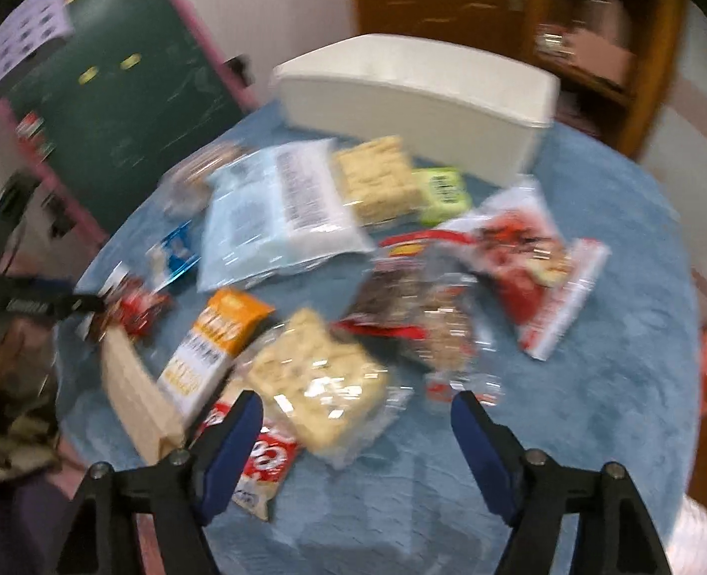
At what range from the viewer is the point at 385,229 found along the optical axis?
0.802 ft

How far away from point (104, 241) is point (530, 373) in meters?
0.743

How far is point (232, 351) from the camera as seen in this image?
7.06 inches

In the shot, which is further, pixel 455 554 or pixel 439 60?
pixel 439 60

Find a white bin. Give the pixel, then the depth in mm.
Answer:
(420, 103), 237 mm

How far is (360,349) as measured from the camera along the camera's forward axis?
0.547 feet

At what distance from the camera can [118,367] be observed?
0.529 ft

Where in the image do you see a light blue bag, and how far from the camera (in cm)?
[276, 214], 22.4 cm

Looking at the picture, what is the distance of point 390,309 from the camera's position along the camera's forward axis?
162mm

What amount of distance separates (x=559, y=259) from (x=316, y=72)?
398 mm

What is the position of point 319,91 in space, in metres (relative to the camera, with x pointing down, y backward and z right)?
(-0.215, -0.284, -0.037)

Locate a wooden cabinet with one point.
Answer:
(505, 19)

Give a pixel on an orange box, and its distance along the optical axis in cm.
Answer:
(220, 347), 17.9 cm

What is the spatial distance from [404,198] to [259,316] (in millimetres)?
139

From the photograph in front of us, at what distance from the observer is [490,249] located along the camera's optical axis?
0.601 feet

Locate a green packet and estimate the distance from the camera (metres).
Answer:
(443, 191), 0.247 metres

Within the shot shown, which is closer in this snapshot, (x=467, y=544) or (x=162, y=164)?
(x=467, y=544)

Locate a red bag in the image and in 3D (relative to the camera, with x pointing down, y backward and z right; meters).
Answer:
[530, 264], at (-0.016, -0.163, 0.107)

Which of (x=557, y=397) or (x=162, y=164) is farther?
(x=162, y=164)

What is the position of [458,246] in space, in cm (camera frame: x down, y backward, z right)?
(-2.4, -16.8, 6.0)

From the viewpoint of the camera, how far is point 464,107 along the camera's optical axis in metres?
0.217

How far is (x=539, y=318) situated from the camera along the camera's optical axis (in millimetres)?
168

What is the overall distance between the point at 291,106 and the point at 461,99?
0.687 ft
